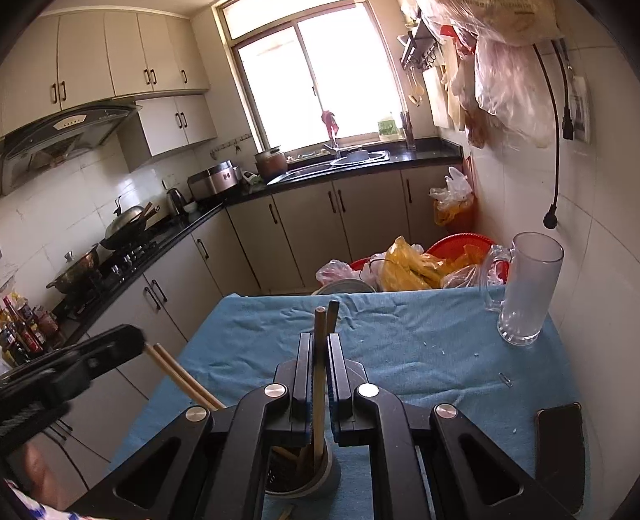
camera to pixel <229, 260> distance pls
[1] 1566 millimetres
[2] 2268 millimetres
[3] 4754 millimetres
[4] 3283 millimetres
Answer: 1
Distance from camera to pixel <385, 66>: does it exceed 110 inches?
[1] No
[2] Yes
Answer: 1
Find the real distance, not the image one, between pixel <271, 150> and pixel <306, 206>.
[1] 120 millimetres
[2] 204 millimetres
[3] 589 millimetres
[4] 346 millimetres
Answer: 3
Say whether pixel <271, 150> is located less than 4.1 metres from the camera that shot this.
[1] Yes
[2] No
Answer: 1
